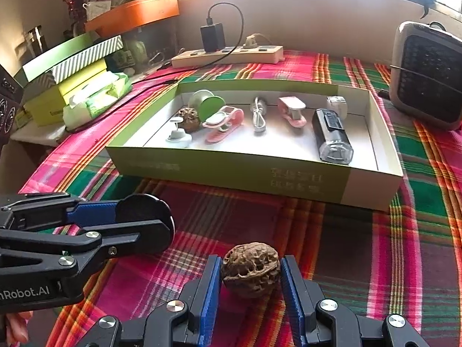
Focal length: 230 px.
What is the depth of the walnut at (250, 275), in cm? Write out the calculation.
Physical size ≈ 2.7 cm
Edges: (250, 243), (250, 297)
Size in the image = 297 - 243 = 54 px
Depth = focal length * physical size / size in the image = 230 * 2.7 / 54 = 11.5 cm
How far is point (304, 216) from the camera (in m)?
0.156
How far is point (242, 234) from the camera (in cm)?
15.2
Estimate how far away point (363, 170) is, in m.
0.128
